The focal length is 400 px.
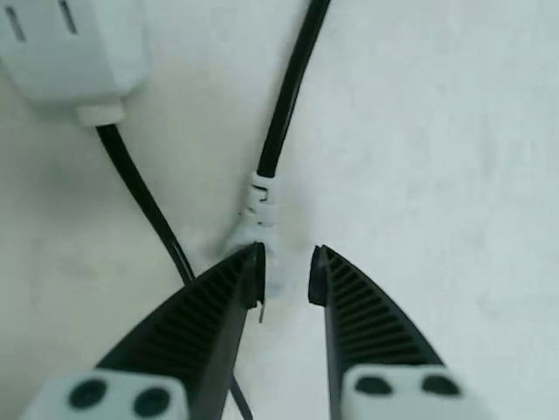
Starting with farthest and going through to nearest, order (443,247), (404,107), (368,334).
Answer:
(443,247) > (404,107) > (368,334)

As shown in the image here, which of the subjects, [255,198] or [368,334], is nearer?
[368,334]

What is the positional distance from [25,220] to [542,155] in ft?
0.550

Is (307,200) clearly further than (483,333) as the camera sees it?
No

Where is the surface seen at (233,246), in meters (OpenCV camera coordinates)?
(-0.014, 0.015, 0.138)

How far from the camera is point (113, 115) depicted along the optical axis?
11.5cm

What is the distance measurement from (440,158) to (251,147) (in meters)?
0.057

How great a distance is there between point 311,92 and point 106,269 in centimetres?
9.7

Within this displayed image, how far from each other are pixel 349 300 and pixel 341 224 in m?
0.033

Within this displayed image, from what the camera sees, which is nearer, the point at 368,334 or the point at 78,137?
the point at 368,334

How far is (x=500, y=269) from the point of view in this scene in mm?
136

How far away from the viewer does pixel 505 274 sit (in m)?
0.137

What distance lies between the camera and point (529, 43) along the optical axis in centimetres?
10.5

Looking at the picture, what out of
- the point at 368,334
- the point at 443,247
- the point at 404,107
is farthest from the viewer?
the point at 443,247

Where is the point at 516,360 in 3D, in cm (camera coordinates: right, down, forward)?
(9.4, 6.1, 15.5)

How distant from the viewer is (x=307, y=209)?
12.9 centimetres

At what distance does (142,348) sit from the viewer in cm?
8.7

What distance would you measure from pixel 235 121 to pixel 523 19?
8.1 cm

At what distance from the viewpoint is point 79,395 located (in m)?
0.073

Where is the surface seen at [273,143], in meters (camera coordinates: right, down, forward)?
(0.000, -0.019, 0.120)

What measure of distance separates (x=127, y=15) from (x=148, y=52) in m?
0.011

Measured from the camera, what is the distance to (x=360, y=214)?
129 mm

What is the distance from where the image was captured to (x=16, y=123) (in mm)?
121
